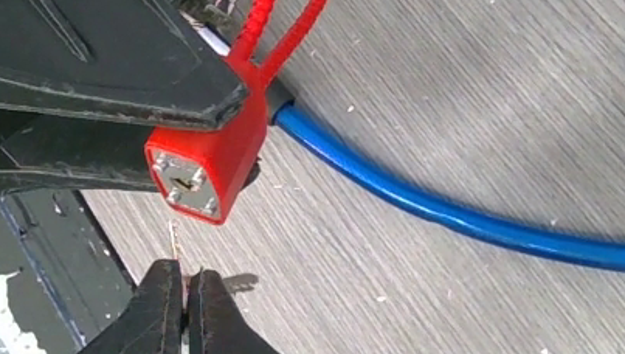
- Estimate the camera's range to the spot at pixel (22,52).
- 15.5 centimetres
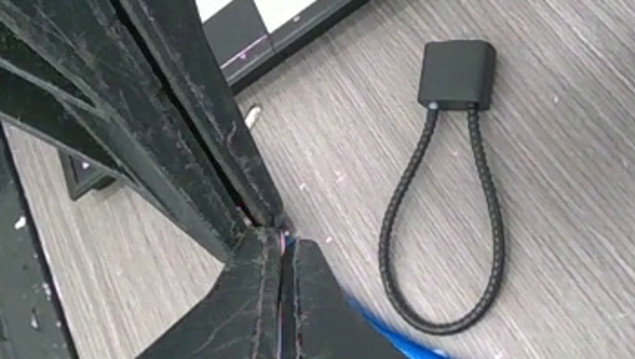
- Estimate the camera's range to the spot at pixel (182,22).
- 13.4 centimetres
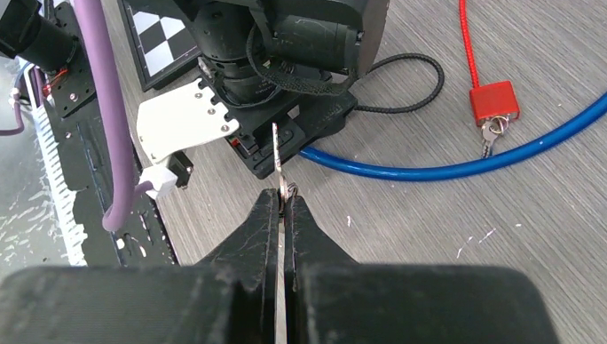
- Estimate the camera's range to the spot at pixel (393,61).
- 38.2 centimetres
